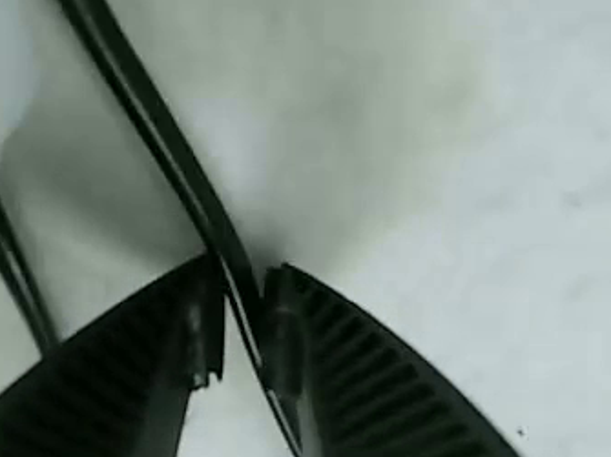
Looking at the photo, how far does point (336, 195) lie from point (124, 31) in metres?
0.036

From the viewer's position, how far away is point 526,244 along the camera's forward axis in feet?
0.394

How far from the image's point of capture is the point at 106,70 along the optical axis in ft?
0.342

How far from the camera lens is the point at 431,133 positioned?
0.362 feet

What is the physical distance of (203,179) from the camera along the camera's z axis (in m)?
0.114

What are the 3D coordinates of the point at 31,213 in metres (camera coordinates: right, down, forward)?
(-0.039, -0.002, 0.118)

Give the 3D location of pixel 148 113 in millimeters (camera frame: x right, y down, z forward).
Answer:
(-21, -15, 108)

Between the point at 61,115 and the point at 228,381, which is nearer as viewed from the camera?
the point at 61,115

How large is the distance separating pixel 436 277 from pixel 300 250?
0.068 ft

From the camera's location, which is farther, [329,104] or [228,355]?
[228,355]

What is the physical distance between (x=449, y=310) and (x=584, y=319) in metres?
0.020

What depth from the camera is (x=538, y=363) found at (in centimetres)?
13.2

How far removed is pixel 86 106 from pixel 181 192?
0.68 inches

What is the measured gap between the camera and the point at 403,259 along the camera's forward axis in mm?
122

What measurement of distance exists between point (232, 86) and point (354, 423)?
0.148ft

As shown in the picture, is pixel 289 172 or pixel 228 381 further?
pixel 228 381

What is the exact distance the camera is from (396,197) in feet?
0.380

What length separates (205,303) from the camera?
0.388 ft

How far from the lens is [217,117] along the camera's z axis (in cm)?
10.9

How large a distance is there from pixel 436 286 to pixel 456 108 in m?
0.029

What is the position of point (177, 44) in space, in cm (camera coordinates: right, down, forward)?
(-1.6, -2.3, 10.3)
